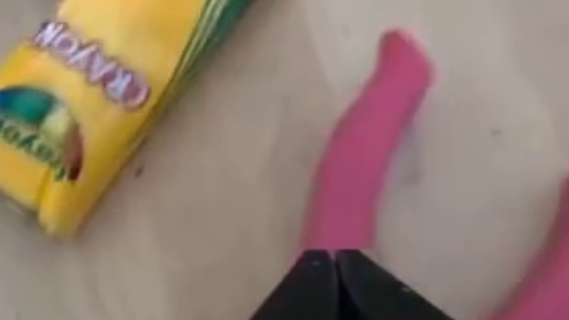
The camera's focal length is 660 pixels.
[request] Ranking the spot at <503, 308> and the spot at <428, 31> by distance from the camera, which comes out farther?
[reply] The spot at <428, 31>.
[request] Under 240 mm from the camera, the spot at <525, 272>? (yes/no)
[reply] Yes.
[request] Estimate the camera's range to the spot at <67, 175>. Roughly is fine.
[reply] 140 mm.
